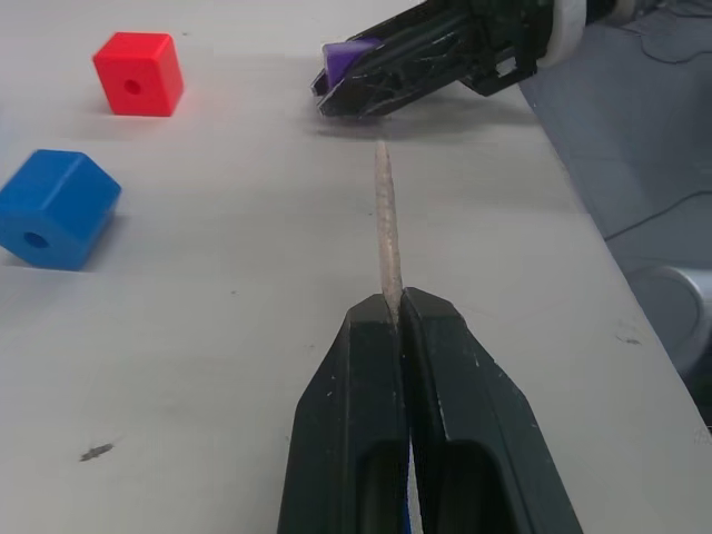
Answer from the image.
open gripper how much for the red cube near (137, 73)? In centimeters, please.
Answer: The red cube near (137, 73) has a width of 3.8 cm.
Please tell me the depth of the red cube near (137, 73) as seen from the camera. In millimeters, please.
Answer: From the viewpoint of this photo, the red cube near (137, 73) is 197 mm away.
